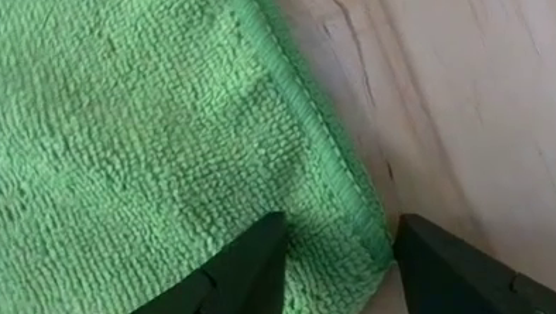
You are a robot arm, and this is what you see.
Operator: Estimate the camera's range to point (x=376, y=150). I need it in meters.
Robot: Close to 0.109 m.
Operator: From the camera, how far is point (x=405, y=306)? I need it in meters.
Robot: The depth is 0.106 m.
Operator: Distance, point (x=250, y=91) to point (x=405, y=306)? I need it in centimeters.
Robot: 6.3 cm
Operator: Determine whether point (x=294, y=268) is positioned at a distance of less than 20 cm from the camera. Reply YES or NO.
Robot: YES.
